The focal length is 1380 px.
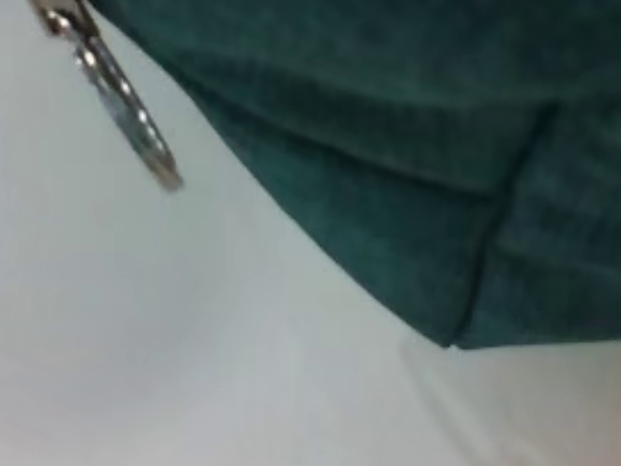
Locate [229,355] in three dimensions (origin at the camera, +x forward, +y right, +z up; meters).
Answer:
(0.238, -0.014, -0.021)

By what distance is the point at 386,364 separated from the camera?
233 mm

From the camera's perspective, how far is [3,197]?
24.9 cm

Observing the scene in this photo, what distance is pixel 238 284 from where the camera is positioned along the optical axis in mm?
239

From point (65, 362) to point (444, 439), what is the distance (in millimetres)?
67

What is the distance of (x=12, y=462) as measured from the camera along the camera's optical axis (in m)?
0.24

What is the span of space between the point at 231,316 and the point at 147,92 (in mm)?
43

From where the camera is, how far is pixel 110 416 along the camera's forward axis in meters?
0.24

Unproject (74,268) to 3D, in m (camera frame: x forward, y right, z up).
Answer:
(0.245, -0.041, -0.006)

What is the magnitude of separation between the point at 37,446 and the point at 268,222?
2.16 inches

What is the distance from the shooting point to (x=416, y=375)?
0.760 ft

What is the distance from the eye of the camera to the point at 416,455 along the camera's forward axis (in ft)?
0.76

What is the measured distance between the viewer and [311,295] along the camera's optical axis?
23.7cm

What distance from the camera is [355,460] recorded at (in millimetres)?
232

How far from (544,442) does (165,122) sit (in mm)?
85

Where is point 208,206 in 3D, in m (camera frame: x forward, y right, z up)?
(0.242, -0.018, 0.005)
